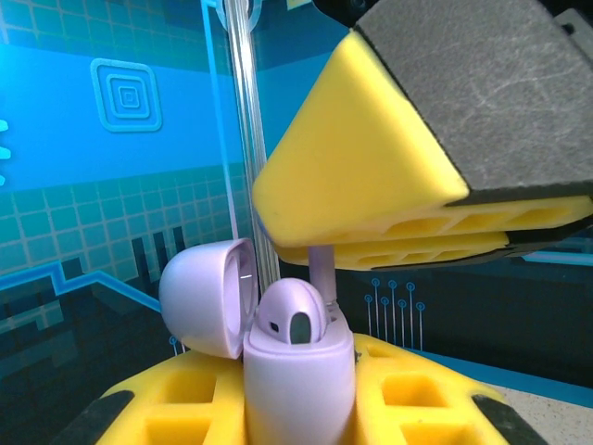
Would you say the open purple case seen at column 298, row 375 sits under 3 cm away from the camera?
No
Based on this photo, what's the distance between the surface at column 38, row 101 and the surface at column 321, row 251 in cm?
59.0
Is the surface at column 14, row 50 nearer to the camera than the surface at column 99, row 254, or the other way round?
surface at column 14, row 50
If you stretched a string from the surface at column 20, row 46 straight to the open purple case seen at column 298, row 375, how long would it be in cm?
62.6
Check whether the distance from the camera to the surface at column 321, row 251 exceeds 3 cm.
Yes
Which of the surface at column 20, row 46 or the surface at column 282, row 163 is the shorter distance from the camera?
surface at column 282, row 163
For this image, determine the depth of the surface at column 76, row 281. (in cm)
54.6
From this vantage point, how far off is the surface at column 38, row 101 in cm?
50.3
